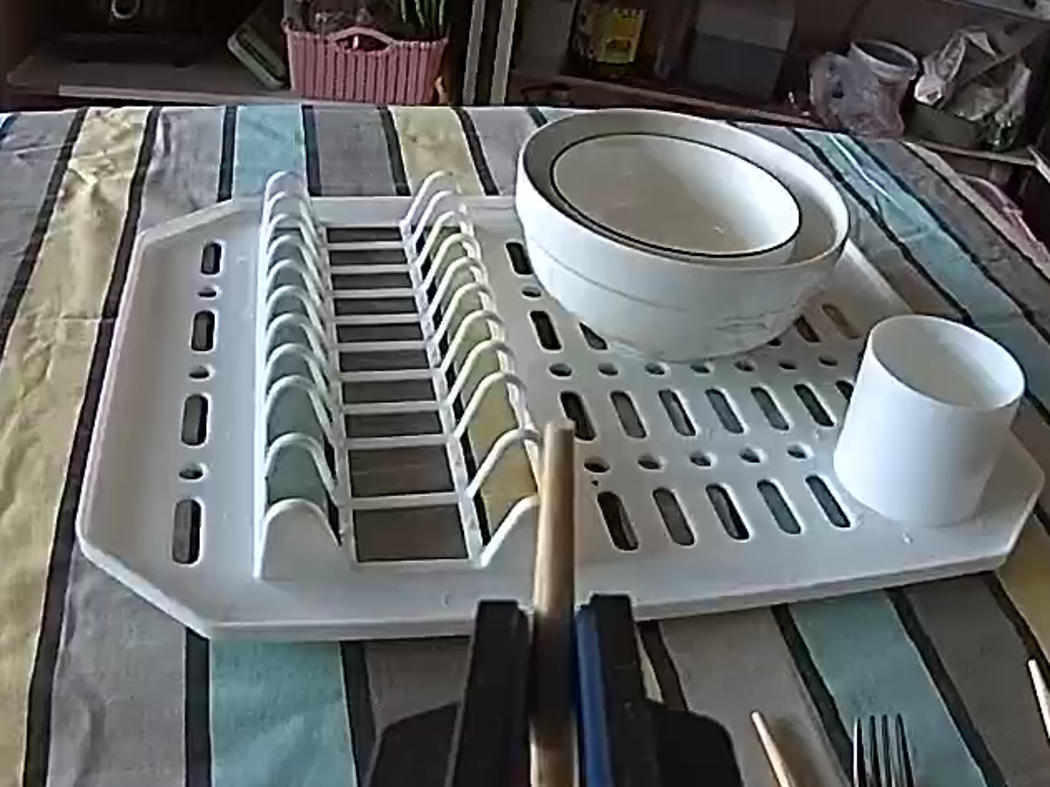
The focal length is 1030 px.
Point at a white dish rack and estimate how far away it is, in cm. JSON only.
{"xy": [325, 455], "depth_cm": 35.4}
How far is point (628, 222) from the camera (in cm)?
48.6
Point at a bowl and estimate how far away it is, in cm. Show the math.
Location: (686, 192)
Edges: (523, 157), (808, 299)
Size in pixels = √((808 − 523)² + (299 − 157)²) = 318 px
True size ≈ 14.3 cm
Depth = focal length × true size ÷ size in pixels = 1030 × 14.3 ÷ 318 = 46.3 cm
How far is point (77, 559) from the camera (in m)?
0.334
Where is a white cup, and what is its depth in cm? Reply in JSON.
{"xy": [907, 478], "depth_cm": 38.6}
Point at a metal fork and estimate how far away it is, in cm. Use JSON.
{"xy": [879, 756], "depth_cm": 31.5}
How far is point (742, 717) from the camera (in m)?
0.324
